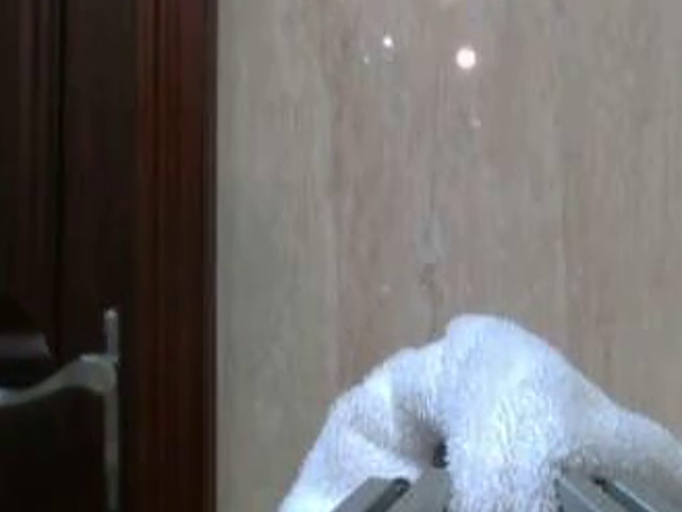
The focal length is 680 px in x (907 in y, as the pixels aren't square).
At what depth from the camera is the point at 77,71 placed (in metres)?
0.64

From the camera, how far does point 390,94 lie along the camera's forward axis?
470mm

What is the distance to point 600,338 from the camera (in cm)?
42.8

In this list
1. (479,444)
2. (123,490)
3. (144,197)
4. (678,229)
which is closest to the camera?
(479,444)

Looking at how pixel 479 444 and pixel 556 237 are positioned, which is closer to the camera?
pixel 479 444

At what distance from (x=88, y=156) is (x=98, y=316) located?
0.11 meters

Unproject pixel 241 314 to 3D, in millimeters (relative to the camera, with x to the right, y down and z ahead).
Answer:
(-67, 30, 492)

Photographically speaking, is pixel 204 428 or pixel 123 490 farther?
pixel 123 490

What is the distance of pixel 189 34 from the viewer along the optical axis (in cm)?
48.9

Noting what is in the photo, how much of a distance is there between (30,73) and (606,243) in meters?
0.52

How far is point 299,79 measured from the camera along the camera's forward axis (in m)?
0.49

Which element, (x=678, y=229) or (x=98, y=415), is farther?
(x=98, y=415)

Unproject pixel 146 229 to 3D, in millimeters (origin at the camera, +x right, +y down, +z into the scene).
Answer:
(-132, -14, 497)

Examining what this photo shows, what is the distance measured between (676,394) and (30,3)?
599 mm

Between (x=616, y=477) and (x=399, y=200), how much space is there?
31.5cm

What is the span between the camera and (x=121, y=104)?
2.063 ft

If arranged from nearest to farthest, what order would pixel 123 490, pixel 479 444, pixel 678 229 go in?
pixel 479 444 → pixel 678 229 → pixel 123 490

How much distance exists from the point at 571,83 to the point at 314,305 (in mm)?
211

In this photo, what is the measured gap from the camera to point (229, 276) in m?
0.49

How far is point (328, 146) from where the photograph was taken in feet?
1.57

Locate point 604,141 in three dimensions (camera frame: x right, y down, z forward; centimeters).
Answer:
(17.7, -5.8, 43.1)

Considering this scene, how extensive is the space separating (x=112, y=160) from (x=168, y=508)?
0.25 metres

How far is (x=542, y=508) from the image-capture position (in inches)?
6.20
